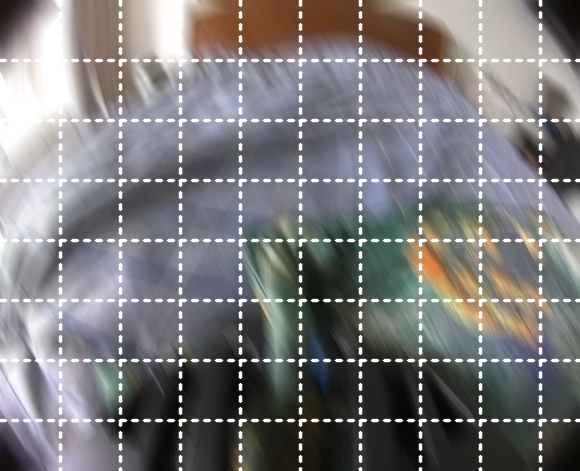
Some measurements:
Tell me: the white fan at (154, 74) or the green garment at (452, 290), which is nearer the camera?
green garment
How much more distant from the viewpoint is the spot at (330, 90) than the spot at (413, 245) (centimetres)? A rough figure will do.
37
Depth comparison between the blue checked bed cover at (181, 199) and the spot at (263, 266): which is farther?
blue checked bed cover at (181, 199)
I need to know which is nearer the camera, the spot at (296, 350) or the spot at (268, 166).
spot at (296, 350)
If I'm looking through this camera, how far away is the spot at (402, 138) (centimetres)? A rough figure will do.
27
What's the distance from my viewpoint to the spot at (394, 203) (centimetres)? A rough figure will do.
17
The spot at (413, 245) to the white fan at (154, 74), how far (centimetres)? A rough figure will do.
194
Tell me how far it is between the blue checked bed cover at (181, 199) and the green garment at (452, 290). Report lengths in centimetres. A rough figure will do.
20
